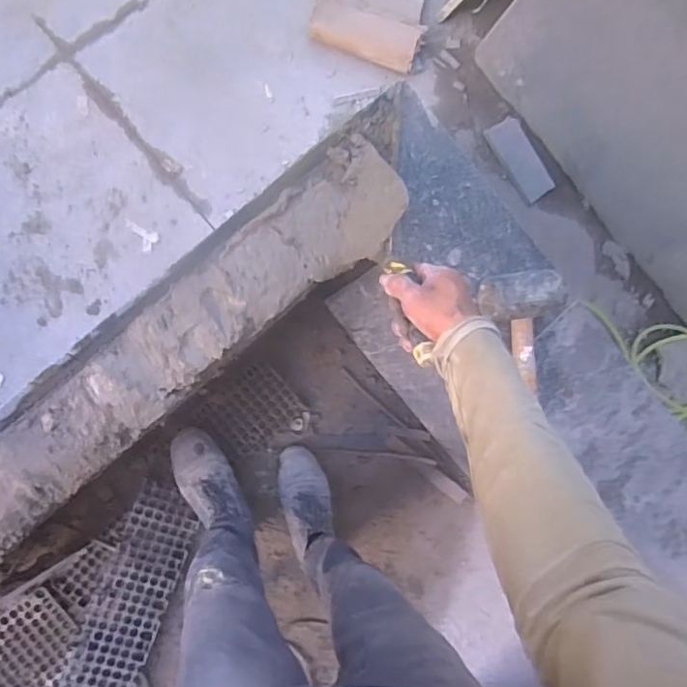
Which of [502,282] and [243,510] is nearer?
[502,282]

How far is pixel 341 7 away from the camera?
1.156 metres

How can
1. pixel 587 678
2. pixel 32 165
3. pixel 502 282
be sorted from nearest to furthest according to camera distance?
pixel 587 678 → pixel 502 282 → pixel 32 165

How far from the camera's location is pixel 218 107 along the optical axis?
1.147m

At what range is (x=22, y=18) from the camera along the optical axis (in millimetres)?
1080

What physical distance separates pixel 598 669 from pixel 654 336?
119.2 centimetres

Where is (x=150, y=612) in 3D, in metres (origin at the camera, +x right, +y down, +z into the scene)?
(-0.447, 0.621, 1.232)

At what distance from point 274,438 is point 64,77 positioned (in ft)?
2.980

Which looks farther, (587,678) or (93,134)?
(93,134)

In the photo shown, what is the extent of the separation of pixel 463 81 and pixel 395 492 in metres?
0.993

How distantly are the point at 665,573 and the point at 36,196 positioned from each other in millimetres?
1295

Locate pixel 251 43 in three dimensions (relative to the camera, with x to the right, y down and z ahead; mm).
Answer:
(-201, -650, 1161)

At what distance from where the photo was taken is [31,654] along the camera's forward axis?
122.1 centimetres

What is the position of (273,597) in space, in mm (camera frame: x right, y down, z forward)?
(-175, 630, 1333)

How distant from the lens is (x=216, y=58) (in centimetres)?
114.6

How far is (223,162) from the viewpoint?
1.137 m

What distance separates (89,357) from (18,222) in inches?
22.05

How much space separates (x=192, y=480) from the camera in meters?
1.202

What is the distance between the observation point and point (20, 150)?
1075 millimetres

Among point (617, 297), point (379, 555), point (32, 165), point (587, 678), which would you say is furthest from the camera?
point (379, 555)

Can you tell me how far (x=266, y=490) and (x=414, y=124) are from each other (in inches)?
36.68

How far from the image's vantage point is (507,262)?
78.3 cm

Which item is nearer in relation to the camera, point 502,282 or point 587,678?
point 587,678
